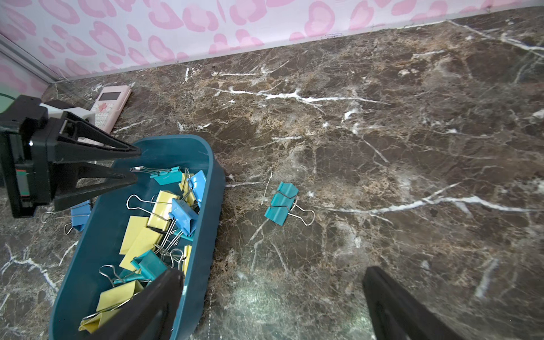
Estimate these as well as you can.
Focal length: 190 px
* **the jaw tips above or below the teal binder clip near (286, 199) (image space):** below
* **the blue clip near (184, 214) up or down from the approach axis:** down
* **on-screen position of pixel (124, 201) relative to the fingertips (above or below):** above
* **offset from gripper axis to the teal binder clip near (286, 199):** right: 1.9cm, down: 5.3cm
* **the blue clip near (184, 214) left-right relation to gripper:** left
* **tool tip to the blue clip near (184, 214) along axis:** 13.6cm
